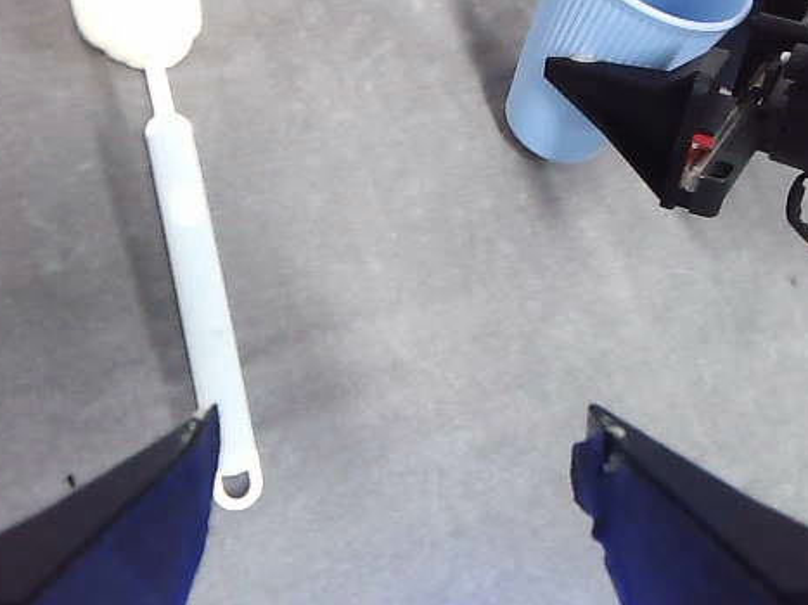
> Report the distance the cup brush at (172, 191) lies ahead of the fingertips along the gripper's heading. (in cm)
21.4 cm
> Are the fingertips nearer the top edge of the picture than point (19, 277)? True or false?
false
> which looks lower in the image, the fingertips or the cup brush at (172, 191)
the fingertips
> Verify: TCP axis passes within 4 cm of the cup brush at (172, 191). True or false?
false
